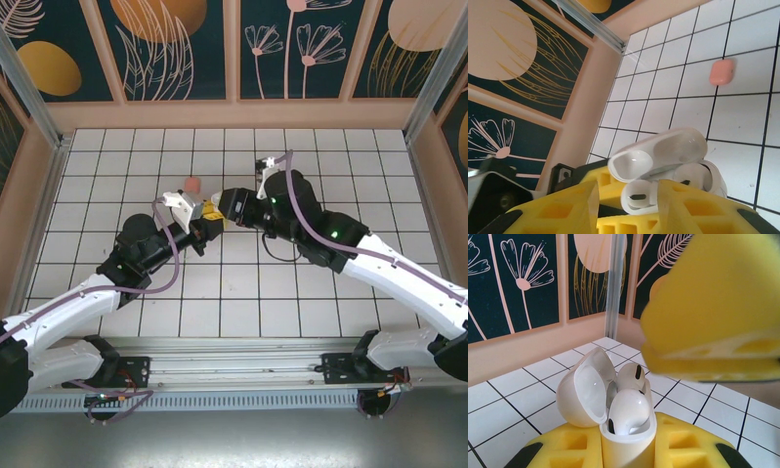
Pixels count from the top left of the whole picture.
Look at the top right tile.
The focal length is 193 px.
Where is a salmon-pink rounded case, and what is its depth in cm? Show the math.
Position in the image: (721, 71)
Opposite edges: (722, 59), (722, 85)
Size in pixels = 85 - 59 = 26 px
Physical size ≈ 5.8 cm
Depth = focal length · physical size / size in pixels = 193 · 5.8 / 26 = 43.1 cm
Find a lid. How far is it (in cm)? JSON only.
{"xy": [663, 148], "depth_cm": 10.7}
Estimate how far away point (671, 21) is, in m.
0.630
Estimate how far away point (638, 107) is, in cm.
59.0
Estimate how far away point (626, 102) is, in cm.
64.2
